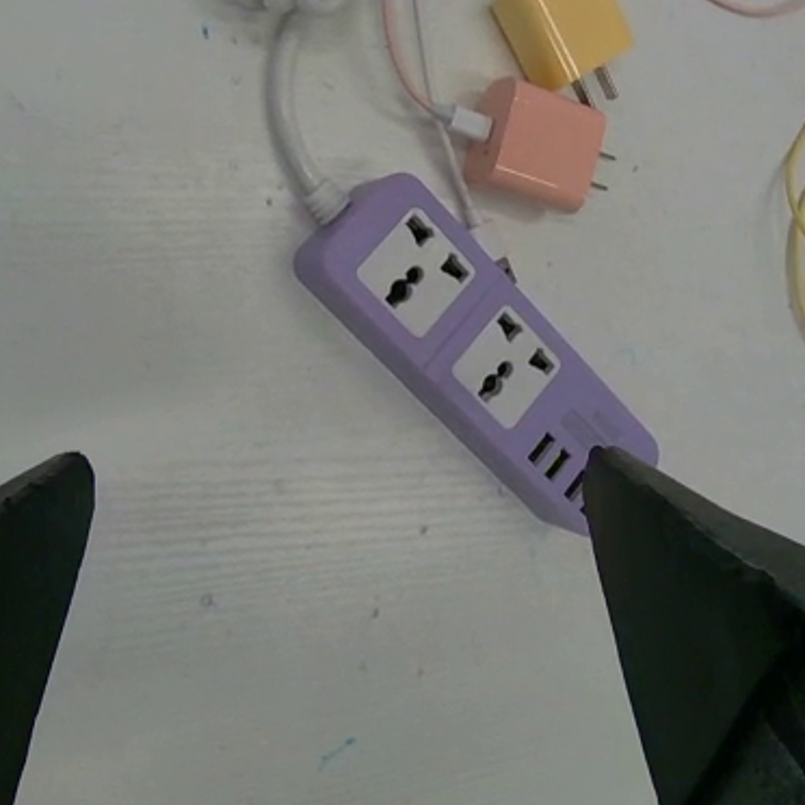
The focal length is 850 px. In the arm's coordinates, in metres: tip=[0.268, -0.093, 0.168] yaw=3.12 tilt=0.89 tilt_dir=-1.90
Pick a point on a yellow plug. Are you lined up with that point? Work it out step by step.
Yellow plug: pixel (561, 20)
Going straight down, the gripper lands at: (200, 386)
Offset right in the picture ~ 0.131 m
Offset up in the picture ~ 0.137 m
Picture right, in the arm's axes = (cos(yaw), sin(yaw)) = (cos(3.12), sin(3.12)) = (-1.000, 0.022)
Picture up, in the arm's axes = (-sin(yaw), cos(yaw)) = (-0.022, -1.000)
Move = offset right * picture right + offset up * picture up = 0.131 * (-1.000, 0.022) + 0.137 * (-0.022, -1.000) = (-0.134, -0.134) m
Target = tip + move = (0.268, -0.093) + (-0.134, -0.134) = (0.134, -0.227) m
Distance to move = sqrt((-0.134)**2 + (-0.134)**2) = 0.190 m
Lined up (within 0.02 m)? 0.190 >= 0.02, so no
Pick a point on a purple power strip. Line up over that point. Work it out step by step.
Purple power strip: pixel (399, 269)
Going straight down, the gripper lands at: (200, 386)
Offset right in the picture ~ 0.063 m
Offset up in the picture ~ 0.041 m
Picture right, in the arm's axes = (cos(yaw), sin(yaw)) = (cos(3.12), sin(3.12)) = (-1.000, 0.022)
Picture up, in the arm's axes = (-sin(yaw), cos(yaw)) = (-0.022, -1.000)
Move = offset right * picture right + offset up * picture up = 0.063 * (-1.000, 0.022) + 0.041 * (-0.022, -1.000) = (-0.064, -0.040) m
Target = tip + move = (0.268, -0.093) + (-0.064, -0.040) = (0.204, -0.133) m
Distance to move = sqrt((-0.064)**2 + (-0.040)**2) = 0.075 m
Lined up before moving (within 0.02 m)? 0.075 >= 0.02, so no
